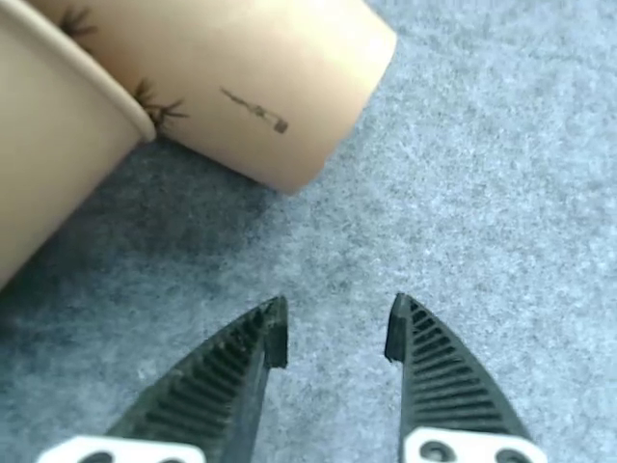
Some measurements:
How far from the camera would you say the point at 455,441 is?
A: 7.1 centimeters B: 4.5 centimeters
A

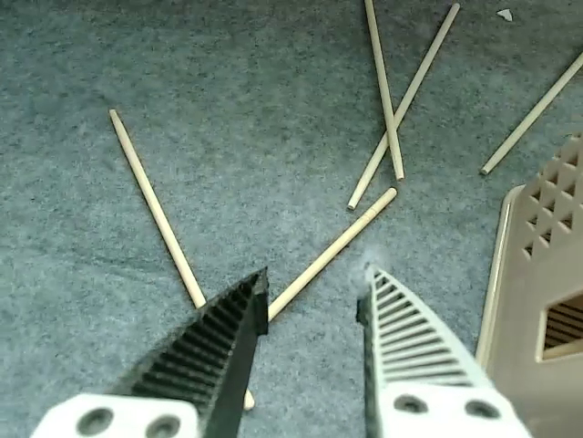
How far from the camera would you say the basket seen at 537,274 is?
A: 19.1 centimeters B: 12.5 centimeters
A

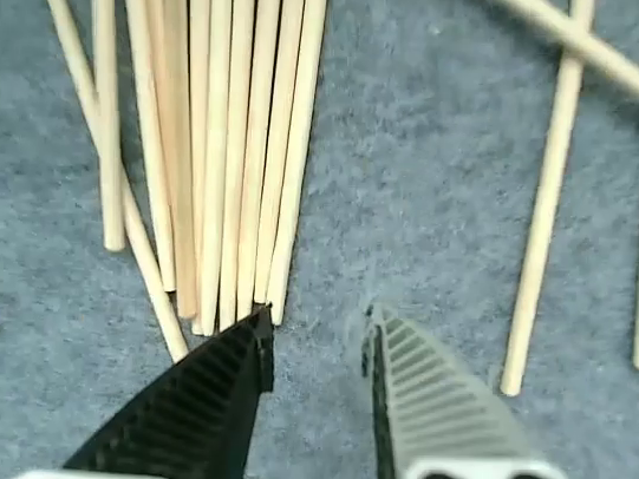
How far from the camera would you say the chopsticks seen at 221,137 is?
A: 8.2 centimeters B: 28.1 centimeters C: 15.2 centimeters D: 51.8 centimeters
C

